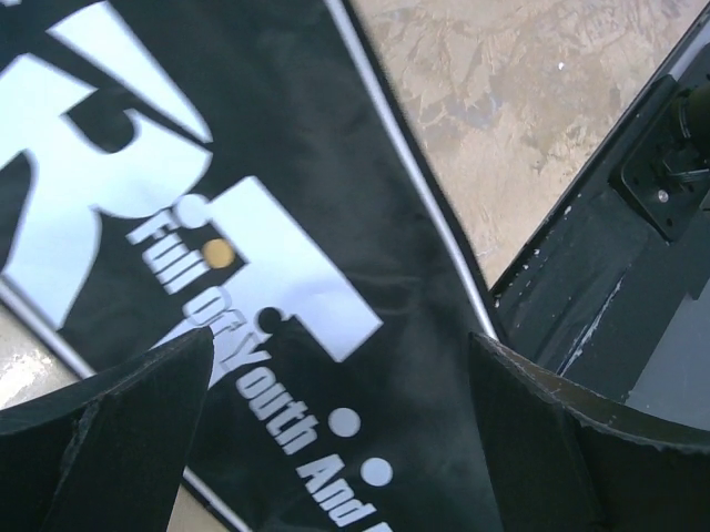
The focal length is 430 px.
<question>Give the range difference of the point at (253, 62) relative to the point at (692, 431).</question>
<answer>13 centimeters</answer>
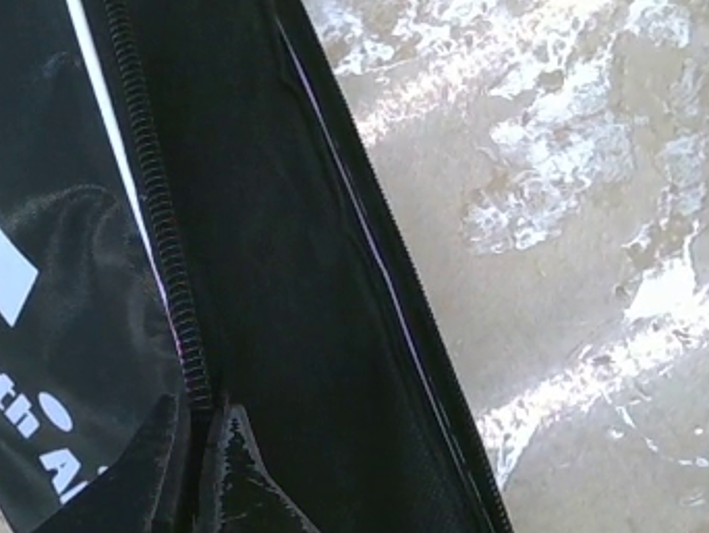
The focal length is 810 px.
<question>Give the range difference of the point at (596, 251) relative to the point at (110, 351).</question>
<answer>10 centimeters</answer>
